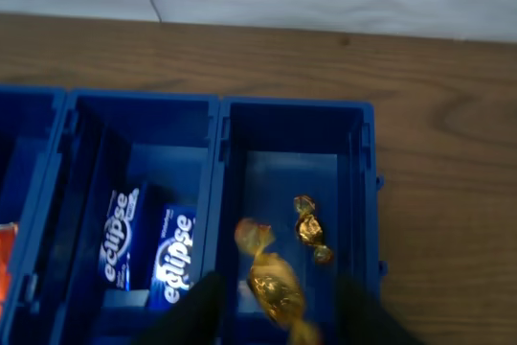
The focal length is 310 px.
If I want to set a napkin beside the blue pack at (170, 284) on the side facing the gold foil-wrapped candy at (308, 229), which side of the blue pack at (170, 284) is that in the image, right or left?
Right.

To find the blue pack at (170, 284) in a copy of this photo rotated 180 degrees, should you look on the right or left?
Right.

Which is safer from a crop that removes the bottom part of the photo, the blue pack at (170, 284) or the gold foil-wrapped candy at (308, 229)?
The gold foil-wrapped candy.

